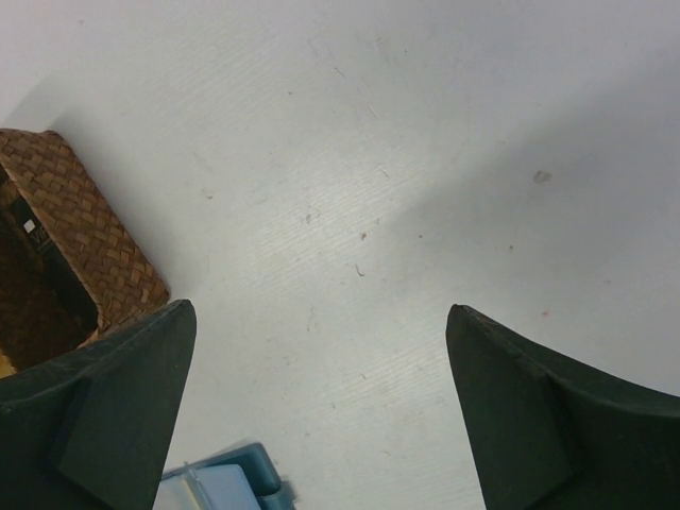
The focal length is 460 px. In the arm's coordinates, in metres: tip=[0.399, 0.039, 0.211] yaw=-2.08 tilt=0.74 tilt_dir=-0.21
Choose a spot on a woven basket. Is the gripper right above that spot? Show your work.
Woven basket: pixel (73, 213)
Going straight down, the gripper lands at: (395, 231)
Offset right in the image ~ -0.247 m
Offset up in the image ~ 0.013 m
Image right, in the arm's axes = (cos(yaw), sin(yaw)) = (cos(-2.08), sin(-2.08)) = (-0.487, -0.873)
Image up, in the arm's axes = (-sin(yaw), cos(yaw)) = (0.873, -0.487)
Move = offset right * image right + offset up * image up = -0.247 * (-0.487, -0.873) + 0.013 * (0.873, -0.487) = (0.132, 0.209) m
Goal = tip + move = (0.399, 0.039) + (0.132, 0.209) = (0.531, 0.248) m
Length of the move = sqrt(0.132**2 + 0.209**2) = 0.247 m
Lined up (within 0.02 m)? 0.247 >= 0.02, so no
